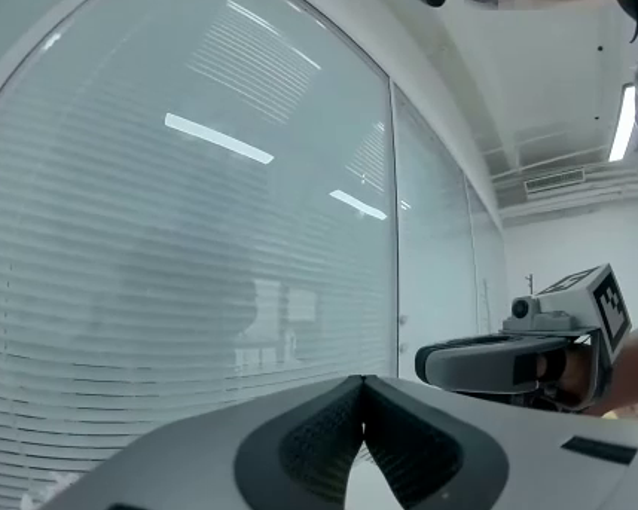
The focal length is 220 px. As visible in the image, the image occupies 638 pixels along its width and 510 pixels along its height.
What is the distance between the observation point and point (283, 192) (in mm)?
519

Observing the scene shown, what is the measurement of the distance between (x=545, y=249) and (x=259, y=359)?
3705 mm

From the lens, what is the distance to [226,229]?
430 mm

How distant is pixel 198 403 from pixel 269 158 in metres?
0.519

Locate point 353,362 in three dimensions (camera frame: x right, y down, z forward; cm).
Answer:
(8.5, 28.9, 56.2)

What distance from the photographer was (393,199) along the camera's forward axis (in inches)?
30.78

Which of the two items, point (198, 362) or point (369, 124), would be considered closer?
point (198, 362)

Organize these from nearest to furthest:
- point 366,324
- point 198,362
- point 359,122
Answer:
point 198,362
point 366,324
point 359,122

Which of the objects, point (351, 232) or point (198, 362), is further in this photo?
point (351, 232)

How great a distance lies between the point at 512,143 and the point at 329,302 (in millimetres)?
3171

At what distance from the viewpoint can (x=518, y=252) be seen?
246.9 cm

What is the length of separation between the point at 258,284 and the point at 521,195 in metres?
3.819

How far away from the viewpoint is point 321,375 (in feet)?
1.644

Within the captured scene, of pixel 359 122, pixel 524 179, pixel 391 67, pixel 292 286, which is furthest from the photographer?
pixel 524 179

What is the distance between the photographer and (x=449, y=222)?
114.7cm

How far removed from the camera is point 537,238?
2.299 m

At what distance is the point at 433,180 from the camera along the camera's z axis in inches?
42.77

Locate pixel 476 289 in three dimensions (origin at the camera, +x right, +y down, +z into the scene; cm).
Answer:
(109.8, 23.8, 132.1)

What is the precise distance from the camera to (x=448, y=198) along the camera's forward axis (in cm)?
119.6

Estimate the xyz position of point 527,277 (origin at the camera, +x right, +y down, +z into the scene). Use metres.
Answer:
(2.823, 0.287, 2.265)

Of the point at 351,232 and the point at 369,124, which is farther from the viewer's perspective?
the point at 369,124

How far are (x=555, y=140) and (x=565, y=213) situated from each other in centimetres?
112.2

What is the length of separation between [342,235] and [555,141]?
130.96 inches
